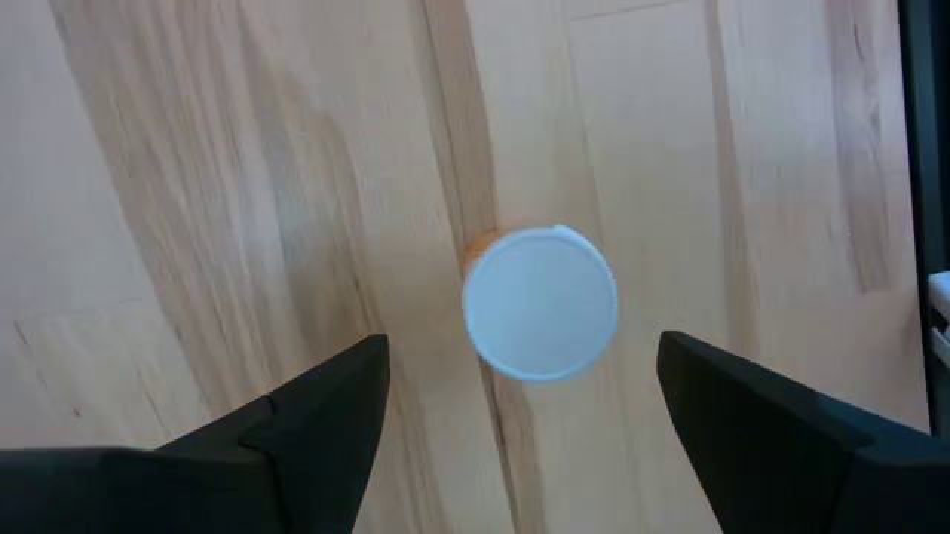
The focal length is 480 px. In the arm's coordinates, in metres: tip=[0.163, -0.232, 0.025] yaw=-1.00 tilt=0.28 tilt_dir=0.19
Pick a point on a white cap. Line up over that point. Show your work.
White cap: at (539, 294)
Going straight down, the gripper lands at: (503, 326)
Gap right in the image ≈ -0.003 m
Gap up in the image ≈ 0.019 m
Image right, in the arm's axes = (cos(yaw), sin(yaw)) = (cos(-1.00), sin(-1.00)) = (0.540, -0.841)
Image up, in the arm's axes = (-sin(yaw), cos(yaw)) = (0.841, 0.540)
Move = gap right × image right + gap up × image up = -0.003 × (0.540, -0.841) + 0.019 × (0.841, 0.540) = (0.014, 0.013) m
New position = tip + move = (0.163, -0.232) + (0.014, 0.013) = (0.177, -0.219) m
Length of the move = √(0.014² + 0.013²) = 0.019 m
Lined up before the move (within 0.02 m)? 0.019 < 0.02, so yes
